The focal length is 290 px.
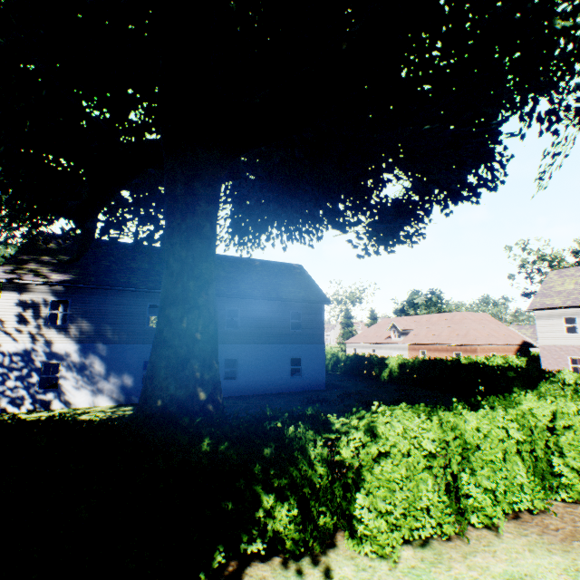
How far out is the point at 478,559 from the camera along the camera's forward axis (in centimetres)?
515

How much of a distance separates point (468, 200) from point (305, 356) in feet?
49.5

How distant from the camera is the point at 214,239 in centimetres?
877

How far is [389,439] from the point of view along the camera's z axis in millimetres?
5484

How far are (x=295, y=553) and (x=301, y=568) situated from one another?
371 millimetres

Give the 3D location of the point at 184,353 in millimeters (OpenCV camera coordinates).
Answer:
(-2874, 1739, 7895)

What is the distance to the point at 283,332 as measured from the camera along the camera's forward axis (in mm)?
22094

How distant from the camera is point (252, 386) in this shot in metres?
20.5

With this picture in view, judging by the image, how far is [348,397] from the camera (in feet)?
64.6

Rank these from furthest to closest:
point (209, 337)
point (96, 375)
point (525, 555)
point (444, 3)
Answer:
point (96, 375)
point (444, 3)
point (209, 337)
point (525, 555)

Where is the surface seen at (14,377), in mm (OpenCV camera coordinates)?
(-14556, 4613, 15297)

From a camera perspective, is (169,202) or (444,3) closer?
(169,202)

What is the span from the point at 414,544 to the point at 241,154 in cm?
1011

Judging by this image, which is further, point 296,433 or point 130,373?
point 130,373

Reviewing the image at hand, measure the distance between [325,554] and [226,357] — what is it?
15624 millimetres

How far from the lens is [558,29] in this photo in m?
9.75

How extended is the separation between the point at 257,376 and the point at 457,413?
611 inches

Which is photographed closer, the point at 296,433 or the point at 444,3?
the point at 296,433

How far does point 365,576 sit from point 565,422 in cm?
636

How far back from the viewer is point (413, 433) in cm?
576

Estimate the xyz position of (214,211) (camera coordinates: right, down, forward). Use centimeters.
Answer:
(-226, -234, 866)

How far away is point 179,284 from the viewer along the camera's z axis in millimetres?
8289

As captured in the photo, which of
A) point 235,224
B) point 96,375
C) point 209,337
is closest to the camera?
point 209,337
